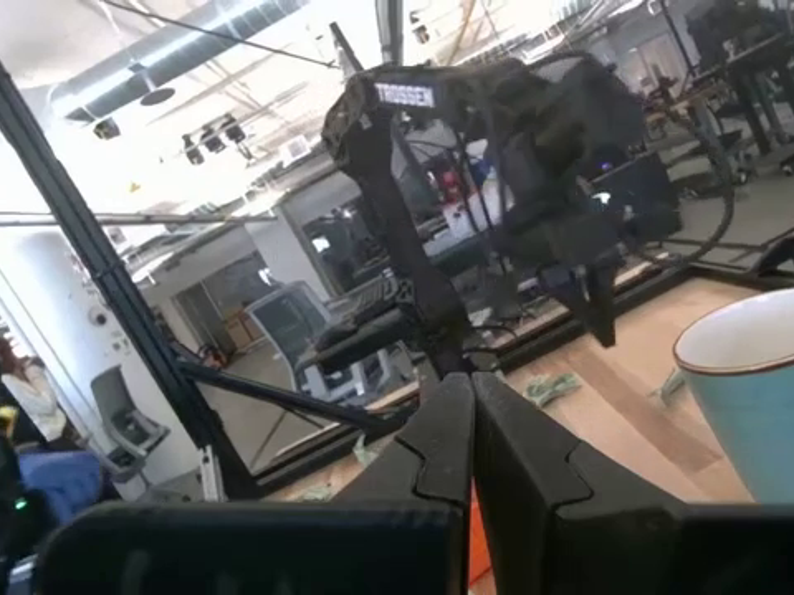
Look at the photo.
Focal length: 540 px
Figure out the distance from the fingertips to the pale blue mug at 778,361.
22 cm
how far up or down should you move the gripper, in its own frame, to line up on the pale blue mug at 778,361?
down by 6 cm
